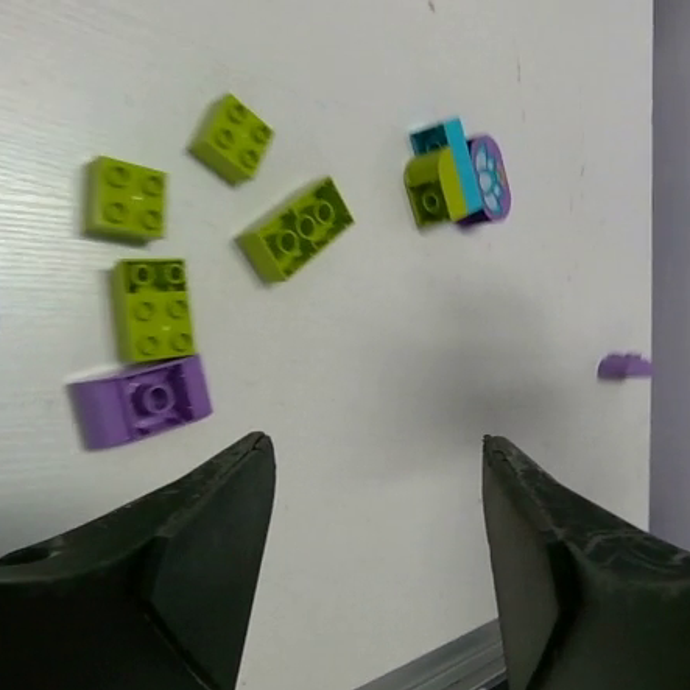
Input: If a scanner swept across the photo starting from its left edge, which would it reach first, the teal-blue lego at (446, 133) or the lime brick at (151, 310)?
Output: the lime brick
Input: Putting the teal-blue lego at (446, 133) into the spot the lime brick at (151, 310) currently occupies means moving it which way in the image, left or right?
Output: left
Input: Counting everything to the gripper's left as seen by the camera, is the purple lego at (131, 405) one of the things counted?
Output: yes
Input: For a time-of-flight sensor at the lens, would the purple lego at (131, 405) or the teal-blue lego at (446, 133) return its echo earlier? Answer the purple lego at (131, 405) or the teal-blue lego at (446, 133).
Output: the purple lego
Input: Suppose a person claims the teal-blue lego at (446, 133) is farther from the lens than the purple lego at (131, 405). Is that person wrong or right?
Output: right
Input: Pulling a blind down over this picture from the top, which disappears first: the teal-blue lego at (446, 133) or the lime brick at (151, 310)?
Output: the teal-blue lego
